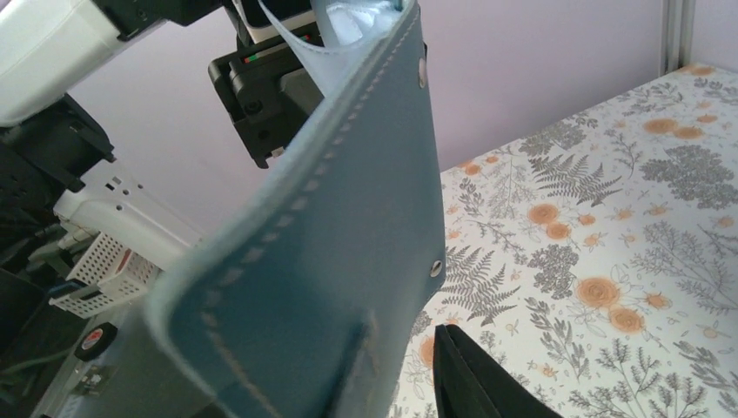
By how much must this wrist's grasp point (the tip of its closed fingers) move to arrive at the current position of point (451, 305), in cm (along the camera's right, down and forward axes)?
(10.3, 8.7, 39.2)

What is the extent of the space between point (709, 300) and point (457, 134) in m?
0.459

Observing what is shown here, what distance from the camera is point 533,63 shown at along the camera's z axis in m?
0.655

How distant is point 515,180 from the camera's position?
61.2 centimetres

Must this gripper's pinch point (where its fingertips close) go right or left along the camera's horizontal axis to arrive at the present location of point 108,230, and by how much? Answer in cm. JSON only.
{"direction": "left", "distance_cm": 26.3}

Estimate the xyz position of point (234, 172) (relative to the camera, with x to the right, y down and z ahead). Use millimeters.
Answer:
(-262, -76, 719)

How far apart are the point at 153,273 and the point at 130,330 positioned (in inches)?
5.94

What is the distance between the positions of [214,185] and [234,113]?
61.2 centimetres

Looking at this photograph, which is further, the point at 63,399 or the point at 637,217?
the point at 63,399

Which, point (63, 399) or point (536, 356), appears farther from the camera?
point (63, 399)

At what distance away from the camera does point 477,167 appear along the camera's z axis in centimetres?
67.9

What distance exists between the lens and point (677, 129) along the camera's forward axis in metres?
0.547

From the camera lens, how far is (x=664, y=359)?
13.61 inches

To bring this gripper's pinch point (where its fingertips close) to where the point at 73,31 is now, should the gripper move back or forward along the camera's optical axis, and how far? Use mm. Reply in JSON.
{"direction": "forward", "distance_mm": 152}

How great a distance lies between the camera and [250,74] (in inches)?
6.03

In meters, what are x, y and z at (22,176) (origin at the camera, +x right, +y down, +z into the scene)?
(-0.305, -0.032, 0.324)

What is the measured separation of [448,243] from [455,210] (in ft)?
0.244

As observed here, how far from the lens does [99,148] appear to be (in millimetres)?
364

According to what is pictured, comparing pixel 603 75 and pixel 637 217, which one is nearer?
pixel 637 217

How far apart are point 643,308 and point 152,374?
0.714m

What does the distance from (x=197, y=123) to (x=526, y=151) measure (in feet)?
1.906

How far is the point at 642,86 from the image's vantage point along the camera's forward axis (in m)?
0.654

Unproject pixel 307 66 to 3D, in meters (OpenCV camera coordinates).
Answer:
(-0.025, -0.057, 0.146)

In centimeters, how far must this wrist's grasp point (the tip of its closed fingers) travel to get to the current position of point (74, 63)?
31.1

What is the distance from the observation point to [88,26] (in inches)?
9.50

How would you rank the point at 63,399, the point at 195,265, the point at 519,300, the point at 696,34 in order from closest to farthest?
the point at 195,265 → the point at 519,300 → the point at 696,34 → the point at 63,399

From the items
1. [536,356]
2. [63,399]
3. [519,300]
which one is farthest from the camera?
[63,399]
